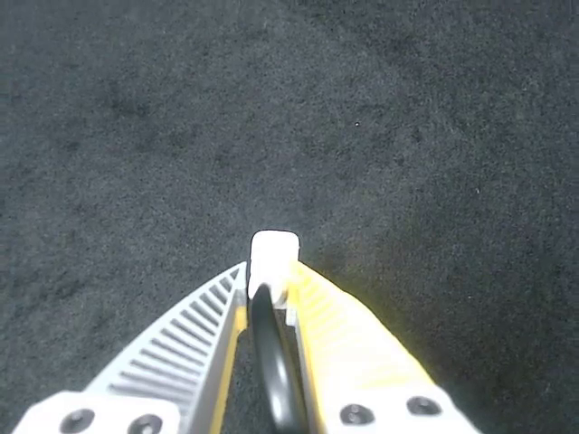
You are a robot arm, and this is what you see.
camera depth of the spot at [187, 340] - 9.4 centimetres.
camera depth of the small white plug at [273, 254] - 13.0 centimetres.
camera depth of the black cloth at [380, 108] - 18.7 centimetres.
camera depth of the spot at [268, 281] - 12.6 centimetres.
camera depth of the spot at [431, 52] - 19.4 centimetres.
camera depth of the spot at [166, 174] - 17.8 centimetres.
